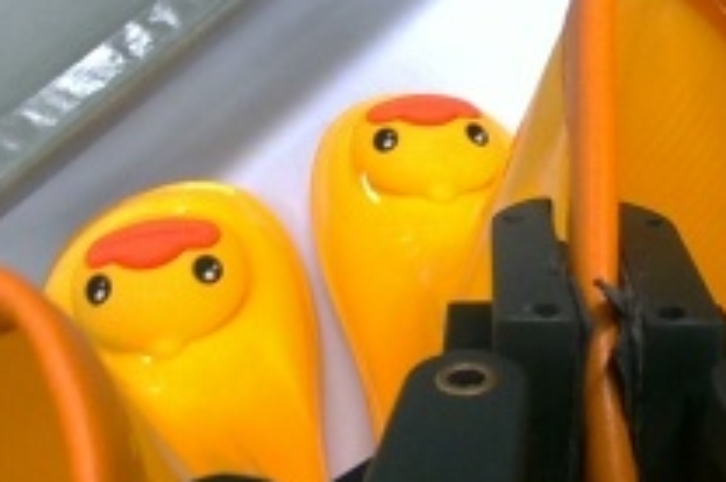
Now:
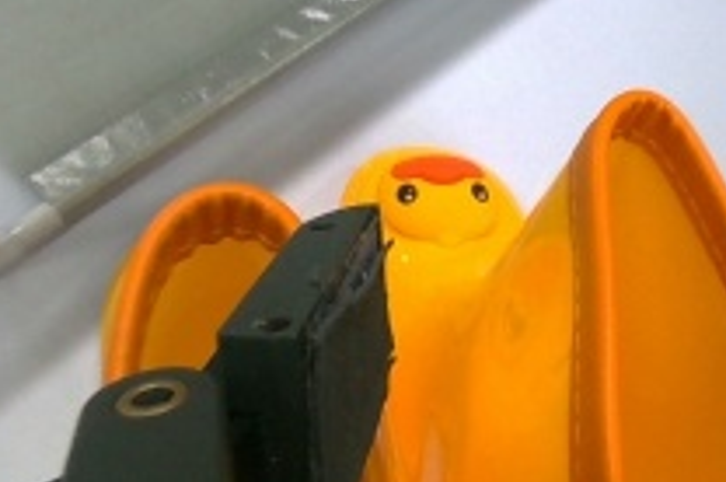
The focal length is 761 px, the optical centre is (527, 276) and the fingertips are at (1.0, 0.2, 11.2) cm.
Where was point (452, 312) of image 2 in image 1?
[440, 279]
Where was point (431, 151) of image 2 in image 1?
[416, 94]
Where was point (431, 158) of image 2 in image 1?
[415, 99]
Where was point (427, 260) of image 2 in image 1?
[413, 218]
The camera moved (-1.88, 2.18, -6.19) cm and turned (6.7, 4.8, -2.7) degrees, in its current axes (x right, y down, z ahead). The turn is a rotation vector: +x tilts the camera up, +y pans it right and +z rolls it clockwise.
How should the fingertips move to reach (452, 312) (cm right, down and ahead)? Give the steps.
Same point in image 1: (440, 279)
Lens distortion: small
With the camera's turn undone = (440, 279) rotated by (-6.7, -4.8, 2.7) degrees = (372, 363)
Shift in x = 372 - 452 = -80 px
Pixels from centre = 372 - 527 = -155 px
Depth = (focal length × move right - pixels from centre × move ahead) / shift = (761 × (-1.88) - (-155) × (-6.19)) / (-80) = (-1430.68 - 959.45) / (-80) = -2390.13 / (-80) = 29.9 cm
Right of the camera = (x - centre x) × depth / focal length = (452 - 527) × 29.9 / 761 = -2.9 cm
Down from the camera = (y - centre y) × depth / focal length = (312 - 276) × 29.9 / 761 = 1.4 cm
Offset = (right, down, depth) - fingertips = (-2.9, 1.4, 29.9) - (1.0, 0.2, 11.2) = (-3.9, 1.2, 18.7) cm
Between the fingers? no
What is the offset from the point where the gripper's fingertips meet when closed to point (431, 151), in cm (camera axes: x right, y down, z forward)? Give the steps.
Same point in image 1: (416, 94)
Lens distortion: small
With the camera's turn undone = (416, 94) rotated by (-6.7, -4.8, 2.7) degrees = (360, 177)
Shift in x = 360 - 431 = -71 px
Pixels from centre = 360 - 527 = -167 px
Depth = (focal length × move right - pixels from centre × move ahead) / shift = (761 × (-1.88) - (-167) × (-6.19)) / (-71) = (-1430.68 - 1033.73) / (-71) = -2464.41 / (-71) = 34.7 cm
Right of the camera = (x - centre x) × depth / focal length = (431 - 527) × 34.7 / 761 = -4.4 cm
Down from the camera = (y - centre y) × depth / focal length = (151 - 276) × 34.7 / 761 = -5.7 cm
Offset = (right, down, depth) - fingertips = (-4.4, -5.7, 34.7) - (1.0, 0.2, 11.2) = (-5.4, -5.9, 23.5) cm
Between the fingers? no
